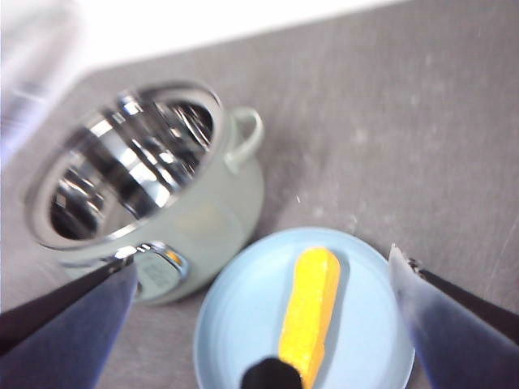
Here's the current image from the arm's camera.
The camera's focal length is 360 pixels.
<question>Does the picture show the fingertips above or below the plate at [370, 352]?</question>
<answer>above</answer>
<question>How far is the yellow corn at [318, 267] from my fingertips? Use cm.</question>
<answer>21.1 centimetres</answer>
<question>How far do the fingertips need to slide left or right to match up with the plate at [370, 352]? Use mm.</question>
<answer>right 87 millimetres</answer>
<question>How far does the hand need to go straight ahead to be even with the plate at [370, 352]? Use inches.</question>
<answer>4.8 inches</answer>
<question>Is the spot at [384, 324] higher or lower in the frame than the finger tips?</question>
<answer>lower</answer>
